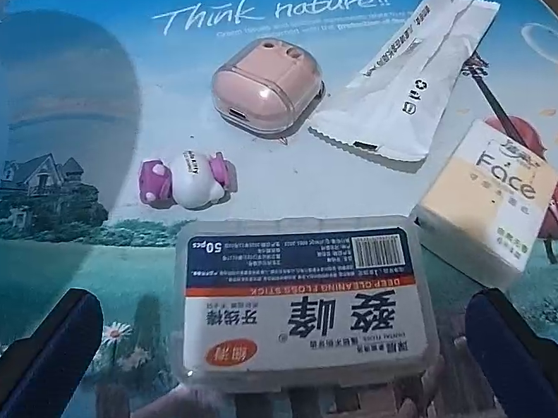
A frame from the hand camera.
Once the photo is flipped left to right, which side of the frame holds the yellow Face tissue pack, right or left? Return JSON. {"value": "left"}
Starting a slow downward pan at the top of the picture, which would a viewer see before the other: the white sachet at <415, 83> or the yellow Face tissue pack? Return JSON. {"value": "the white sachet"}
To tow the white sachet at <415, 83> toward the nearer side edge of the picture, do you pull it left? Return JSON. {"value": "no"}
